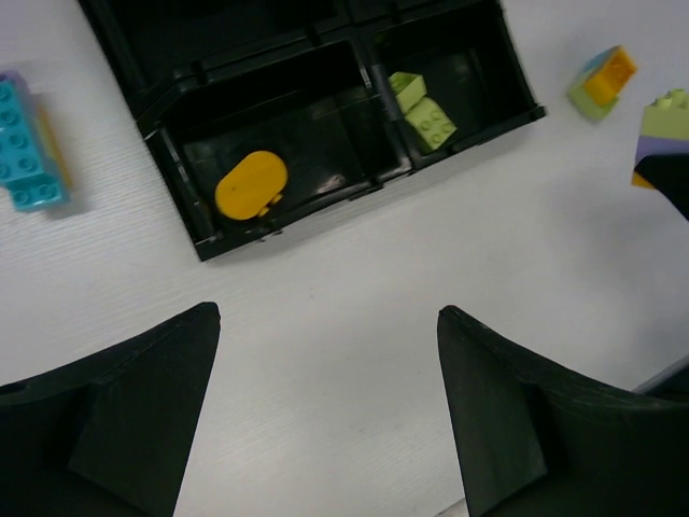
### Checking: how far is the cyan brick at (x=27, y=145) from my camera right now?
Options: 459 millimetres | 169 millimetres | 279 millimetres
279 millimetres

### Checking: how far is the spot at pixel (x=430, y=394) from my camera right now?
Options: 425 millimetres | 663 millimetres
425 millimetres

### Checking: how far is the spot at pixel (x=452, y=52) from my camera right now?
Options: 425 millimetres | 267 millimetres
425 millimetres

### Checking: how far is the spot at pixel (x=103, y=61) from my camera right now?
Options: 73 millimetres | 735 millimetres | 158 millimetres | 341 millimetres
341 millimetres

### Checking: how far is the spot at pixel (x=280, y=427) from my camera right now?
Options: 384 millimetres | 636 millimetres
384 millimetres

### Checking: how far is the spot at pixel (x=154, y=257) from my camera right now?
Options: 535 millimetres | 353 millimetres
353 millimetres

